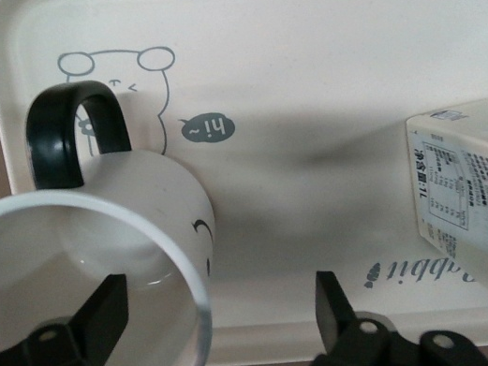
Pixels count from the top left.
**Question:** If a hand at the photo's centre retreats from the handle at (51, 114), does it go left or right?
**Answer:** right

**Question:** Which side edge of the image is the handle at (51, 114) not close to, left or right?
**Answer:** right

